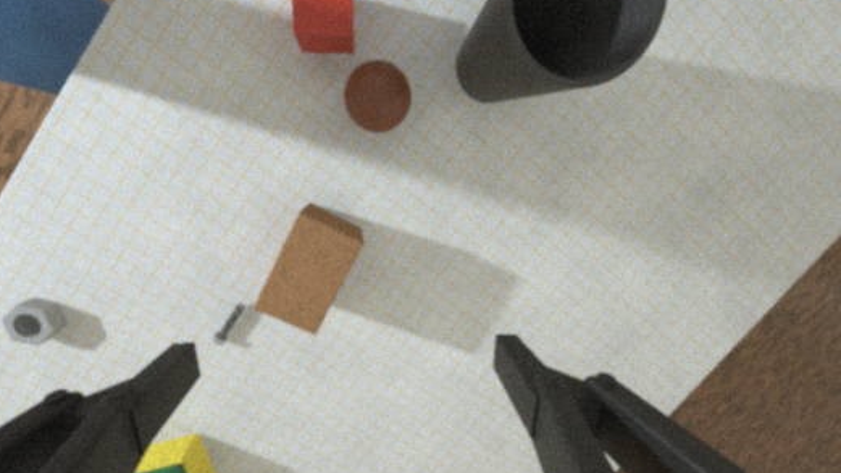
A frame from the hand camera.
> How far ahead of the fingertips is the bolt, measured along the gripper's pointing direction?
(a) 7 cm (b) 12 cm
b
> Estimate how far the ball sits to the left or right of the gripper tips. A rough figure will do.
1 cm right
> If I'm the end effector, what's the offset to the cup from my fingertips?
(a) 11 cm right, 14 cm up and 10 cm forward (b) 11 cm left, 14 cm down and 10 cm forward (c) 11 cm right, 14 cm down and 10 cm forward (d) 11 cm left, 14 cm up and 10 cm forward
a
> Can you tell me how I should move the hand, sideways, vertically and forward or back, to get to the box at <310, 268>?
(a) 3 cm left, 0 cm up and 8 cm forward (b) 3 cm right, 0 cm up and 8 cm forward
a
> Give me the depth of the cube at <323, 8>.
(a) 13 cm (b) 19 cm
b
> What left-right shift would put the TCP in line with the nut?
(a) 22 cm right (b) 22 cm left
b
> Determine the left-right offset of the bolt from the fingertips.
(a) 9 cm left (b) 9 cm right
a
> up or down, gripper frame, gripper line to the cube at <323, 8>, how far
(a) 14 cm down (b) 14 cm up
b
